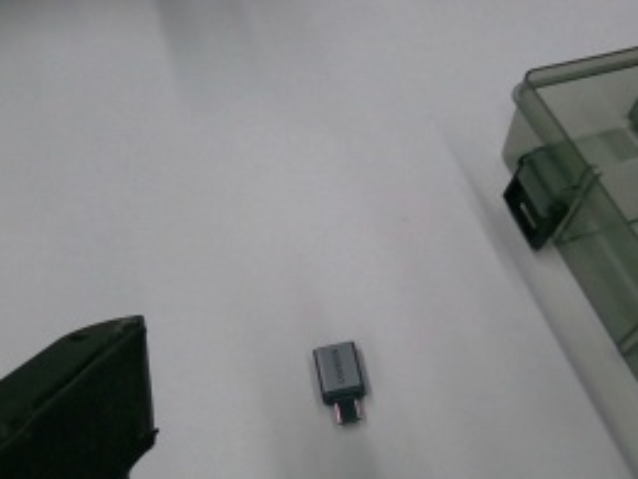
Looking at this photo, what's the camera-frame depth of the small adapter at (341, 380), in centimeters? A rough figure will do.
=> Roughly 17 centimeters.
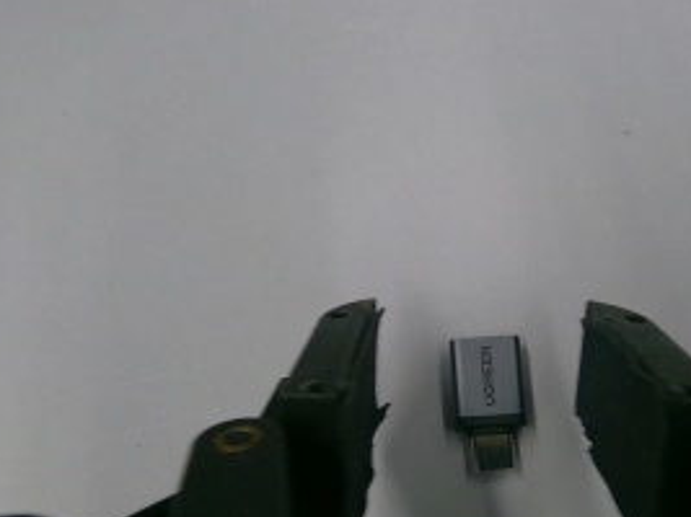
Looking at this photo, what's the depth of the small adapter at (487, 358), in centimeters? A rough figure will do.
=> Roughly 11 centimeters.
